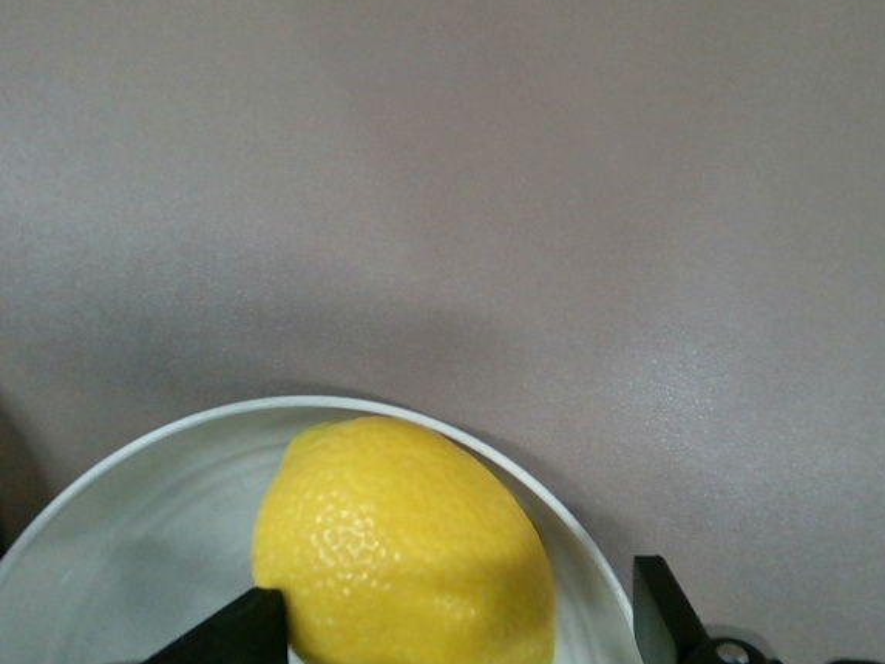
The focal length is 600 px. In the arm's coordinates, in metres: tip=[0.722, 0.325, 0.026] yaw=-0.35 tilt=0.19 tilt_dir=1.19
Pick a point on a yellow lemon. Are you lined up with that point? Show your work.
Yellow lemon: pixel (405, 562)
Going straight down, the gripper lands at: (458, 565)
Gap right in the picture ~ -0.011 m
Gap up in the picture ~ 0.009 m
Picture right, in the arm's axes = (cos(yaw), sin(yaw)) = (cos(-0.35), sin(-0.35)) = (0.939, -0.343)
Picture up, in the arm's axes = (-sin(yaw), cos(yaw)) = (0.343, 0.939)
Move = gap right * picture right + gap up * picture up = -0.011 * (0.939, -0.343) + 0.009 * (0.343, 0.939) = (-0.007, 0.012) m
Target = tip + move = (0.722, 0.325) + (-0.007, 0.012) = (0.715, 0.337) m
Length of the move = sqrt((-0.007)**2 + 0.012**2) = 0.014 m
Lined up (within 0.02 m)? 0.014 < 0.02, so yes
